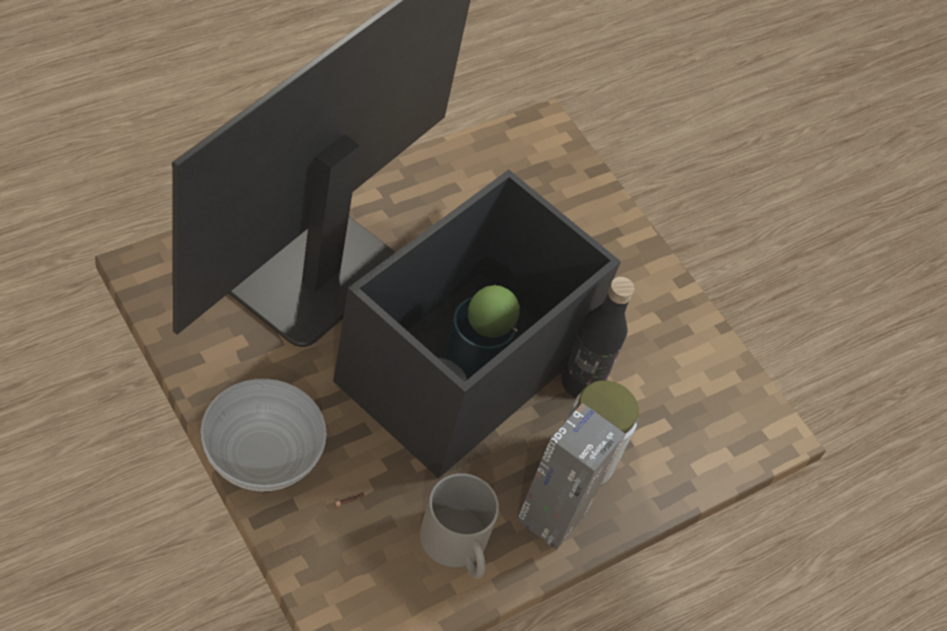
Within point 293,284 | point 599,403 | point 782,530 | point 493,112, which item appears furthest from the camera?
point 493,112

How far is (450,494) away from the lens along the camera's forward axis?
1.889 m

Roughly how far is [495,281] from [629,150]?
1323 mm

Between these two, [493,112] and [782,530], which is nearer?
[782,530]

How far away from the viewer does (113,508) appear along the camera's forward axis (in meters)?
2.667

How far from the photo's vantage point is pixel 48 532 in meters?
2.620

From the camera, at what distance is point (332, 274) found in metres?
2.082

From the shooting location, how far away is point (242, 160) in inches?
66.88

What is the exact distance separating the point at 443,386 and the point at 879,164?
2.003 m

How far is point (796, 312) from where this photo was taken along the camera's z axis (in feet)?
10.445

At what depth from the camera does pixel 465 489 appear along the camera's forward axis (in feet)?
6.168

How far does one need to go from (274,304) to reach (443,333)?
0.238 meters

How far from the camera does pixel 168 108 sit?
3.217m

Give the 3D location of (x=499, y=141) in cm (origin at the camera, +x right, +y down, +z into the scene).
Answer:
(4.1, -27.1, 229.7)

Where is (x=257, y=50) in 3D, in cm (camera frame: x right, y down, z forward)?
(-49.0, -60.2, 335.7)

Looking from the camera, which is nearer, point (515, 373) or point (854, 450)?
point (515, 373)

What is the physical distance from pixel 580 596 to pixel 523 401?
81.9cm
